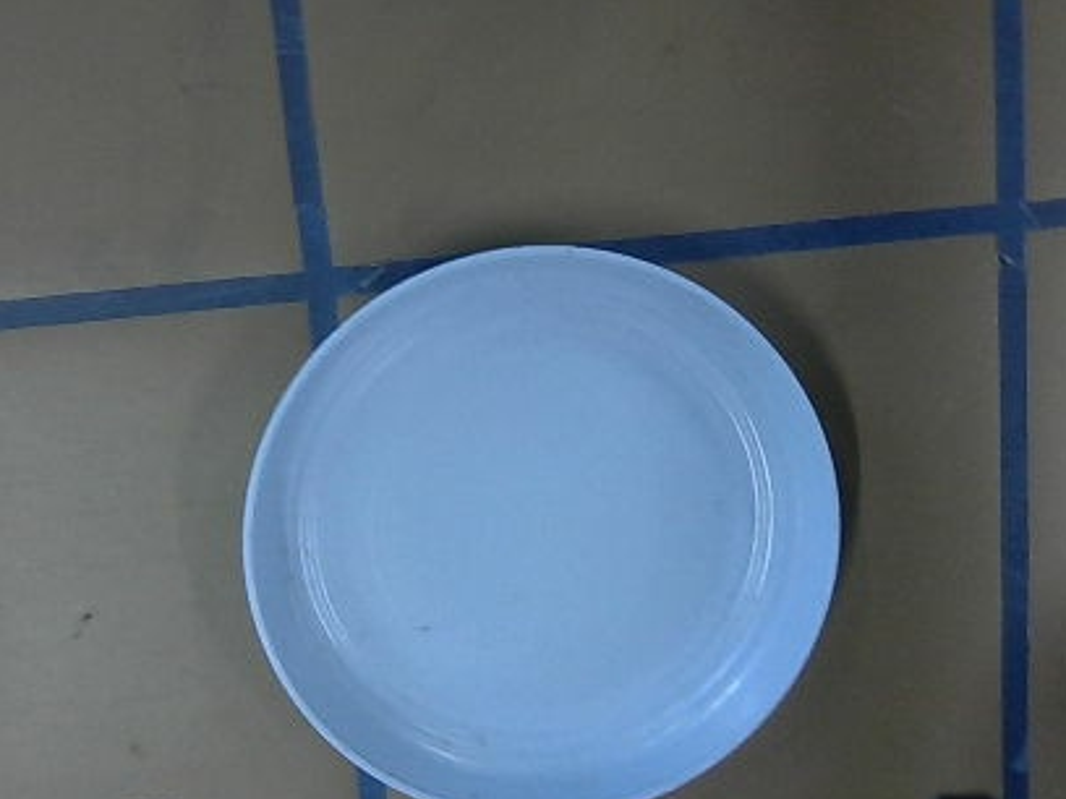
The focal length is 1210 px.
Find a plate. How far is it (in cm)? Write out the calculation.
Position in the image: (544, 489)
Edge pixels: (244, 535), (837, 535)
Size in pixels = 837 - 244 = 593 px
Actual size ≈ 20.2 cm
Distance = focal length * actual size / size in pixels = 1210 * 20.2 / 593 = 41.2 cm
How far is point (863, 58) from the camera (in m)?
0.41
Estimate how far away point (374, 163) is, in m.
0.41
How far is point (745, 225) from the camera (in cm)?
41.6
